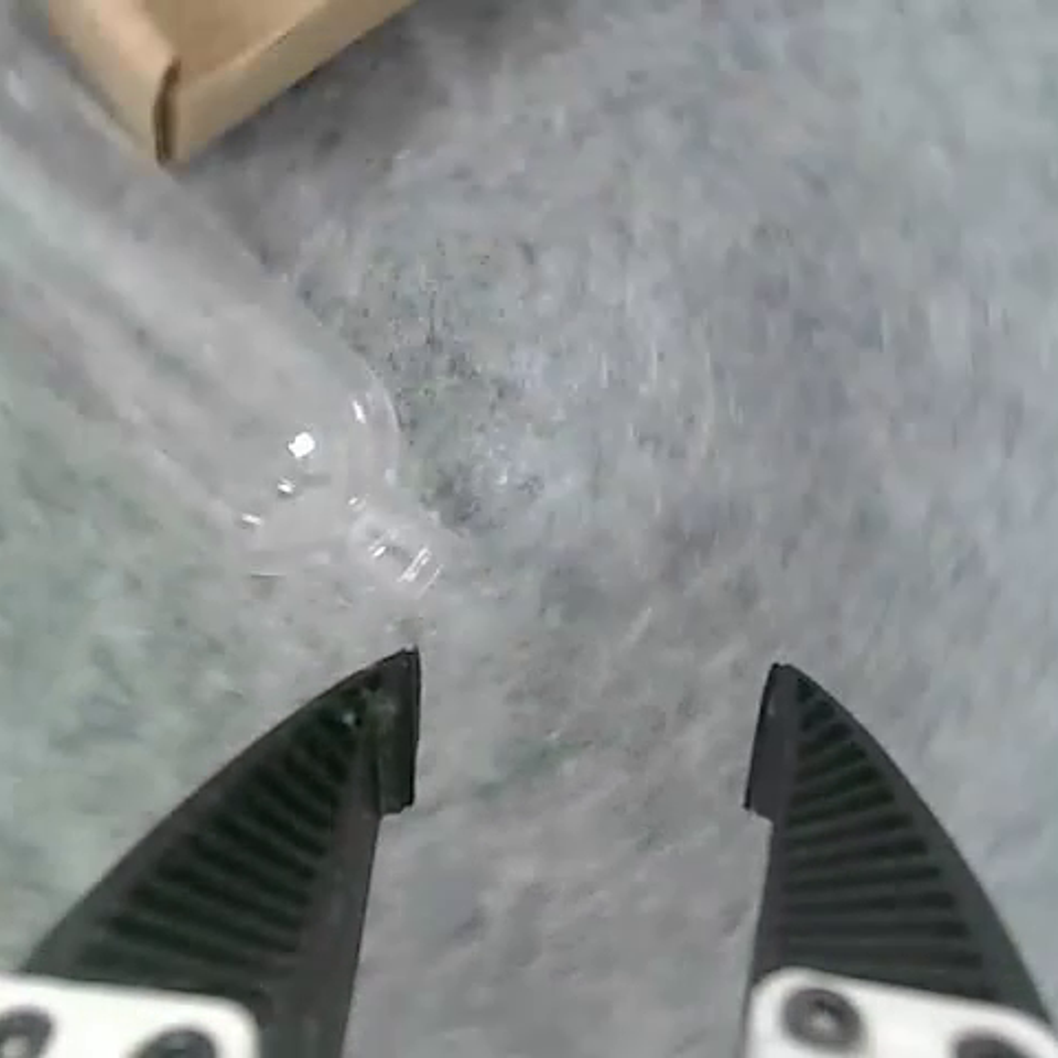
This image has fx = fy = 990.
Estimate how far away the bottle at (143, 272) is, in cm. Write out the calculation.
True span ≈ 4.1 cm
Edges: (53, 372), (203, 208)
Apparent span = √((203 - 53)² + (372 - 208)²) = 222 px
Depth = focal length × true span / apparent span = 990 × 4.1 / 222 = 18.3 cm
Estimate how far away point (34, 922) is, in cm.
19.1
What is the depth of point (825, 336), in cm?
24.0
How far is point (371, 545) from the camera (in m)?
0.204
